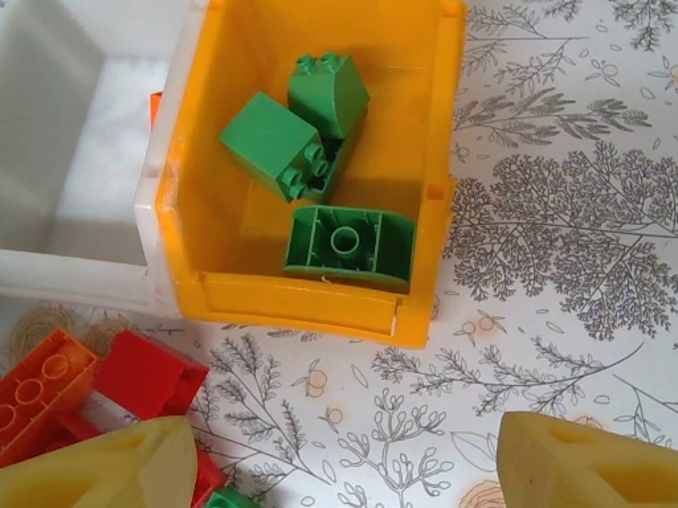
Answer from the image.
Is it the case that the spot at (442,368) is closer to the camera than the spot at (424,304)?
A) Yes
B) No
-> B) No
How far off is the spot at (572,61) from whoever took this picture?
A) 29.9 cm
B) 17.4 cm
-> A) 29.9 cm
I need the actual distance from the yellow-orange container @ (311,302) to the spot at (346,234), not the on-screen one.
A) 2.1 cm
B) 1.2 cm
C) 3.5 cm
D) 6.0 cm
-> C) 3.5 cm
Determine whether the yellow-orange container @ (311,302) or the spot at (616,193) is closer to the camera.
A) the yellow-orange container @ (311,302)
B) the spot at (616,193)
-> A) the yellow-orange container @ (311,302)
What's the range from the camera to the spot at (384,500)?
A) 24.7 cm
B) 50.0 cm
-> A) 24.7 cm
